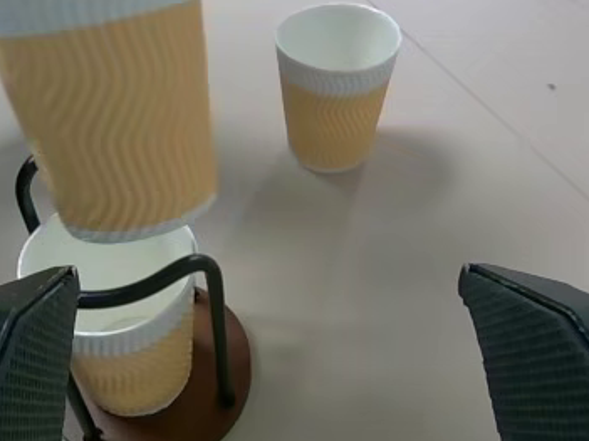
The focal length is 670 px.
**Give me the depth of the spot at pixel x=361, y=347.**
0.347 m.

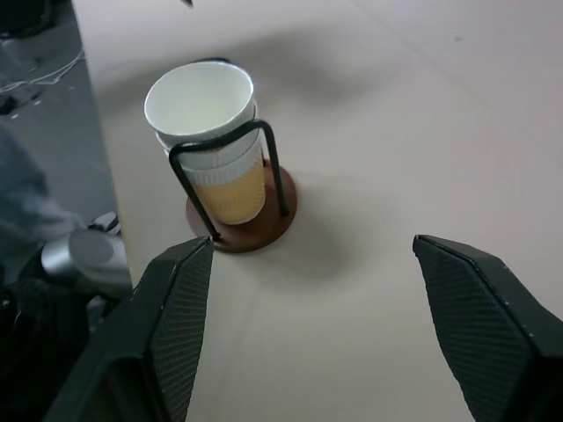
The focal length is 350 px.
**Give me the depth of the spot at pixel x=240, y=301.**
0.281 m.

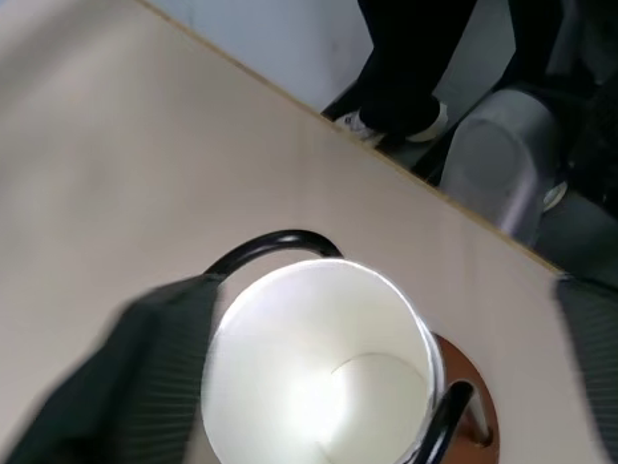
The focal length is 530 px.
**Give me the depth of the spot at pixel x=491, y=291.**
0.258 m.

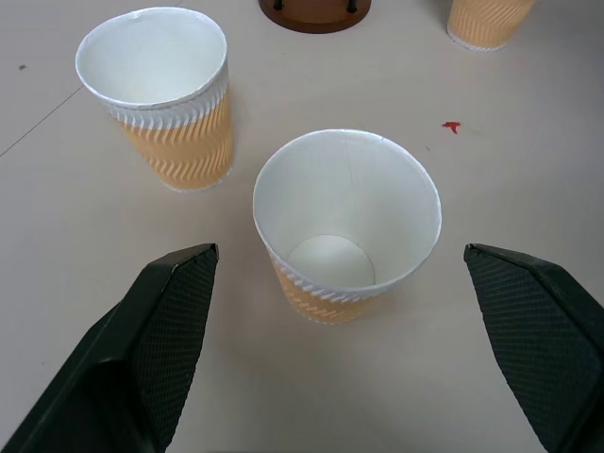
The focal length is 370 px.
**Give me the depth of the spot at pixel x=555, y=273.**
0.074 m.

